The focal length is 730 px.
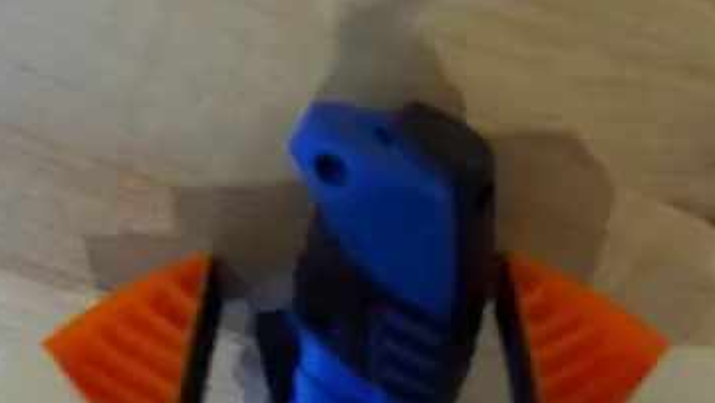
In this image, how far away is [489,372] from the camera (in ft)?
0.727

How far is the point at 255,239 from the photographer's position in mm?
190

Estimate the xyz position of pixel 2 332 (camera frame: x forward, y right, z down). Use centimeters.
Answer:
(20.4, -10.1, 3.7)

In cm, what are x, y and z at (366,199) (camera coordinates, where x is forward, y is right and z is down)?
(17.2, 0.2, 0.0)

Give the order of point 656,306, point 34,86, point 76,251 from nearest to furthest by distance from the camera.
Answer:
1. point 34,86
2. point 76,251
3. point 656,306

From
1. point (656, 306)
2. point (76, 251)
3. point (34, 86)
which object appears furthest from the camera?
point (656, 306)

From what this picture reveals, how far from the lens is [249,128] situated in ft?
0.567

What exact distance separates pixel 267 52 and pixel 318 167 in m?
0.029

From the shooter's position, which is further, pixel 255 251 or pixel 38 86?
pixel 255 251

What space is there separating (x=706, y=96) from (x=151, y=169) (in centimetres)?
13.4

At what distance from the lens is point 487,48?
16.5 cm

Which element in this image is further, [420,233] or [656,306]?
[656,306]

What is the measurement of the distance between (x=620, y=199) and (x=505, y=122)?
0.040m

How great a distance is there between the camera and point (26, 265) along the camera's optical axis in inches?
7.52

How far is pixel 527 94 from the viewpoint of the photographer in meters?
0.172

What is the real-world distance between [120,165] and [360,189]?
5.9 centimetres

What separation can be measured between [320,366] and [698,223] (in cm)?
10.8

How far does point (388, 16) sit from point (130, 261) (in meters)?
0.093

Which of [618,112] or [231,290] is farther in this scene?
[231,290]

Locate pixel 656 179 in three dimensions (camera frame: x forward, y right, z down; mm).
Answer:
(186, 76, -5)

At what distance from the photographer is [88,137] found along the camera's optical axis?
0.565ft

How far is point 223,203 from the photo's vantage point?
184 mm

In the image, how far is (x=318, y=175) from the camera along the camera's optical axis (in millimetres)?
173
